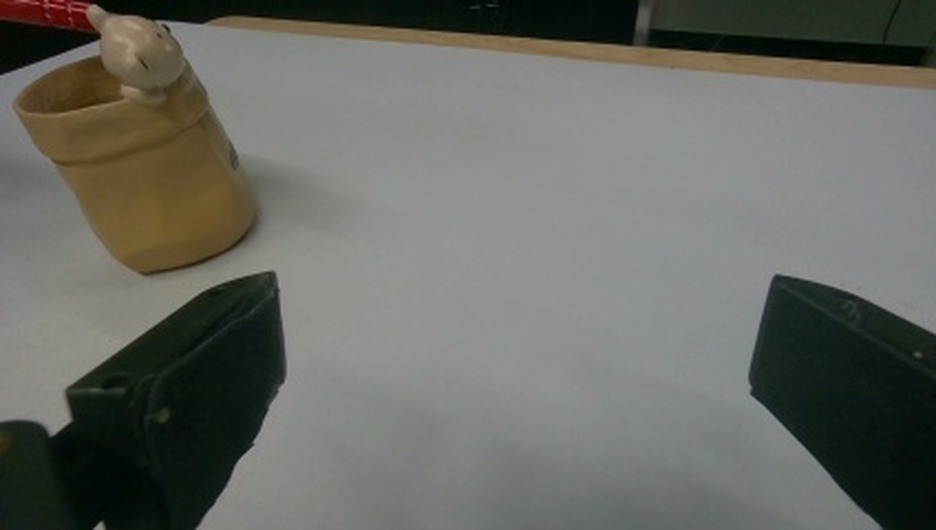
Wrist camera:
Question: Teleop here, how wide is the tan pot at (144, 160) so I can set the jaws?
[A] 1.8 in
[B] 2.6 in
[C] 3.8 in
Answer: [B] 2.6 in

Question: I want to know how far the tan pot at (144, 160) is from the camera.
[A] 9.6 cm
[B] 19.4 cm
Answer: [B] 19.4 cm

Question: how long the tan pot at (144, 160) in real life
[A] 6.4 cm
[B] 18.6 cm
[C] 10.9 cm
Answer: [C] 10.9 cm

